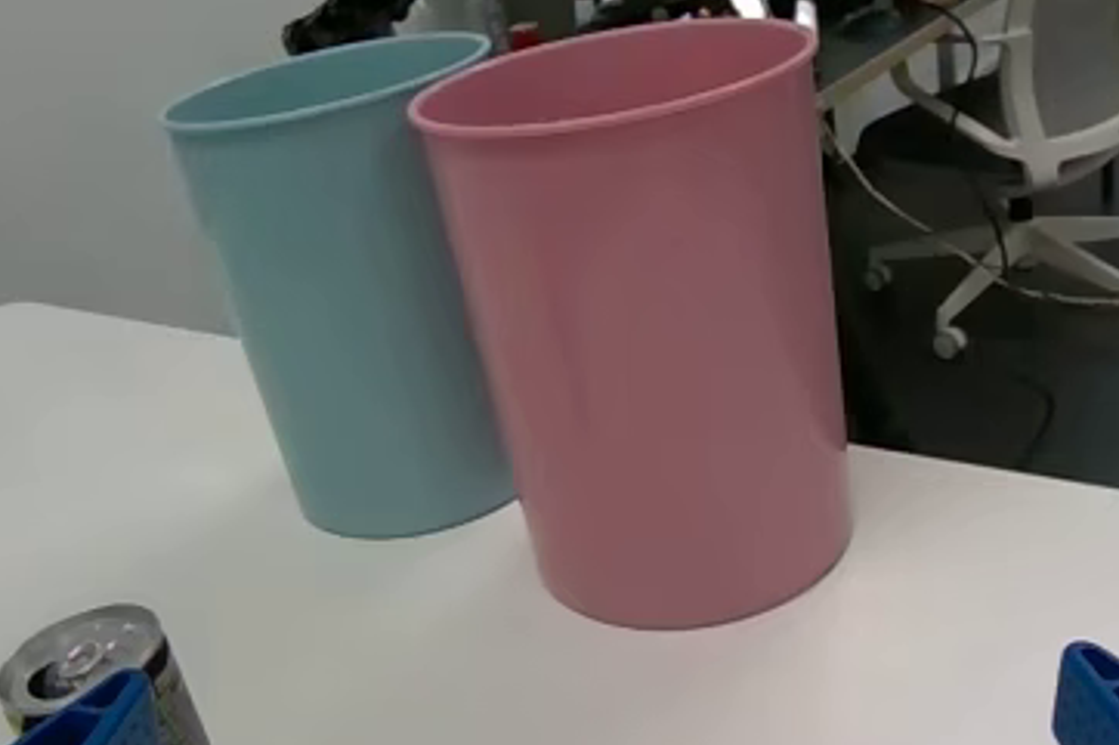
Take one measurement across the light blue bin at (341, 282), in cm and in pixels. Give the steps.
Actual size ≈ 26.1 cm
Edge pixels: (324, 53), (351, 531)
Size in the image = √((351 − 324)² + (531 − 53)²) = 479 px
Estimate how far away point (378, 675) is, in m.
0.52
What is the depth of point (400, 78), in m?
0.66
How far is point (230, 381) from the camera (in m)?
0.85
